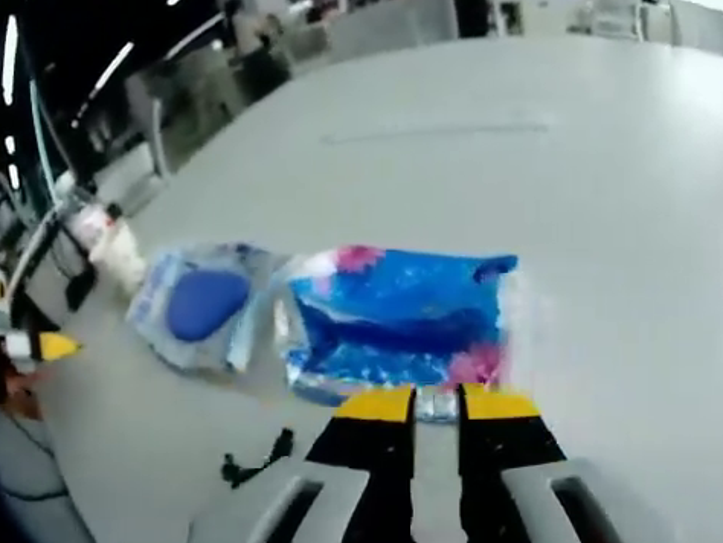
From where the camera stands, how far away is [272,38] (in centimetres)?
262.5

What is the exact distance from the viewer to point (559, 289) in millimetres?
165

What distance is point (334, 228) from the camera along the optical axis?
10.95 inches

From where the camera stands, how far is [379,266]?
22.0cm

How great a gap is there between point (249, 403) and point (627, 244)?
27.1cm

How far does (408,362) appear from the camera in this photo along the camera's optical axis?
170 mm

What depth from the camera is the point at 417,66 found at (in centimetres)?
58.5

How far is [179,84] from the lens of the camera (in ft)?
10.27

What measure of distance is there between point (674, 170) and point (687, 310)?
0.16 metres

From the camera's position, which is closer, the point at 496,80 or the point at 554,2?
the point at 496,80

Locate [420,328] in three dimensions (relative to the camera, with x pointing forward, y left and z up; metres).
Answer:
(0.166, -0.030, -0.030)

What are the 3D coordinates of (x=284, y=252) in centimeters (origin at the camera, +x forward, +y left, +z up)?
(28.2, 6.9, 1.6)

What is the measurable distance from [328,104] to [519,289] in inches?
20.76

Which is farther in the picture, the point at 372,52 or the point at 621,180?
the point at 372,52

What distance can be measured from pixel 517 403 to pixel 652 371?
10.3 centimetres

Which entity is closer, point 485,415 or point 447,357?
point 485,415

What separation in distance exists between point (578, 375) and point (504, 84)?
0.43 meters

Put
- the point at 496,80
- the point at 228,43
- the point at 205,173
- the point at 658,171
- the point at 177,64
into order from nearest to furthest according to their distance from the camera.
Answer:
the point at 658,171, the point at 496,80, the point at 205,173, the point at 228,43, the point at 177,64

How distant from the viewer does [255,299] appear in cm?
21.0

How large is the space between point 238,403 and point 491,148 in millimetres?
308

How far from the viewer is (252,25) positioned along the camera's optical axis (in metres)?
2.49

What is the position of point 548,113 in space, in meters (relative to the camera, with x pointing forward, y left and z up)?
(0.297, -0.211, 0.184)

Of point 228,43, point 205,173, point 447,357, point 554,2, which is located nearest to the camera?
point 447,357
